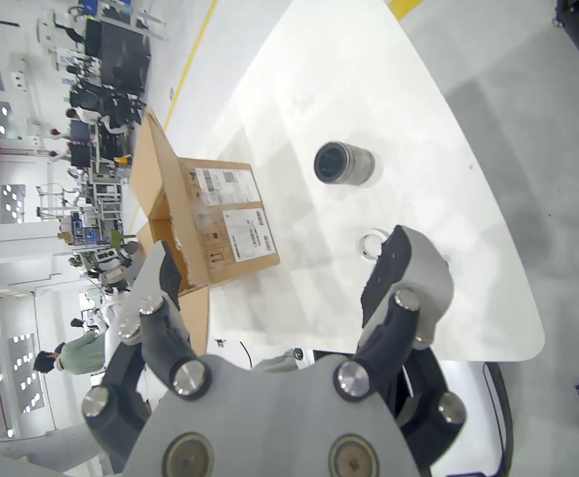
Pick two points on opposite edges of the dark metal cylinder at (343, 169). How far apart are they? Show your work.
Actual size ≈ 4.7 cm
Opposite edges: (343, 184), (345, 143)
Size in pixels = √((345 − 343)² + (184 − 143)²) = 41 px
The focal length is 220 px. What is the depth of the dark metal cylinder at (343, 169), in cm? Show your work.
Depth = focal length × actual size / size in pixels = 220 × 4.7 / 41 = 25.2 cm
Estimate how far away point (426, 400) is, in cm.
6.5
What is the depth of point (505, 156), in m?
0.59
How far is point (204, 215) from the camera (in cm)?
37.6
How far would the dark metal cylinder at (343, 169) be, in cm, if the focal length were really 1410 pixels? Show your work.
Depth = focal length × actual size / size in pixels = 1410 × 4.7 / 41 = 161.6 cm
